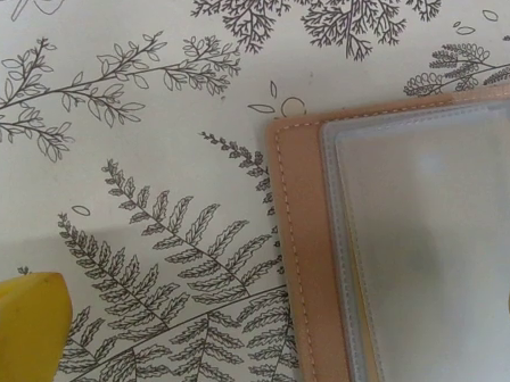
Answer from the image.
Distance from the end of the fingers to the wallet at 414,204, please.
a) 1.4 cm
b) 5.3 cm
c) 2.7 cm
b
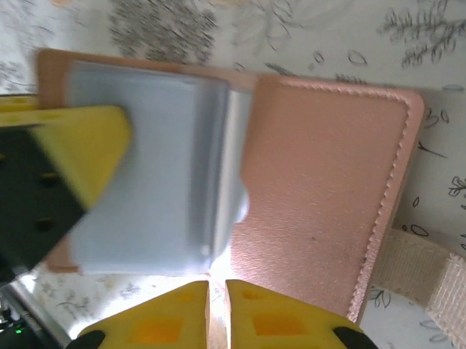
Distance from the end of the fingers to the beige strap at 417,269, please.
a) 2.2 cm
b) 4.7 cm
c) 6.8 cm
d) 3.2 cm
c
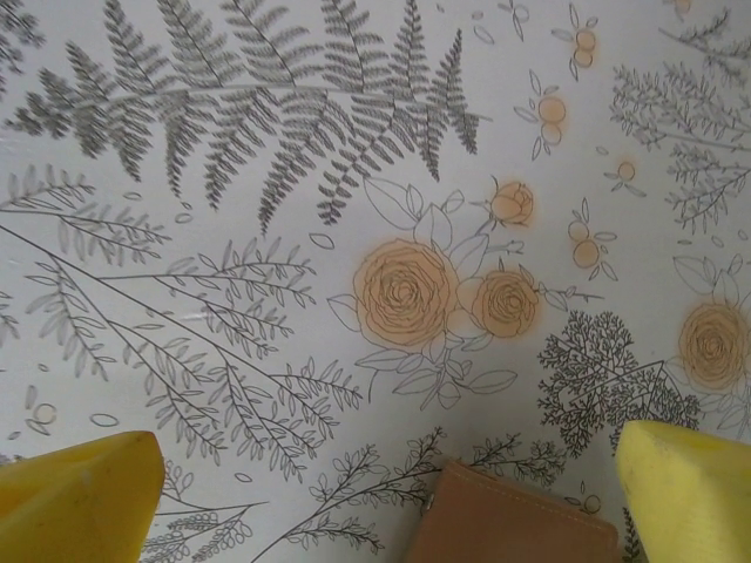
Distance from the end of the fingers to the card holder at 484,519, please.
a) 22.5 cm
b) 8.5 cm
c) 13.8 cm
b
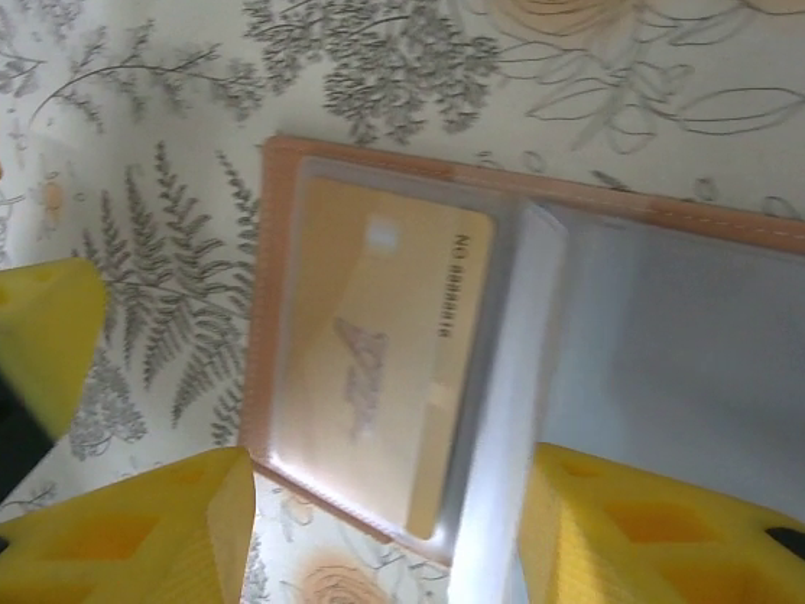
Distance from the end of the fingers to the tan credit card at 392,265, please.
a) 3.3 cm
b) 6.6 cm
b
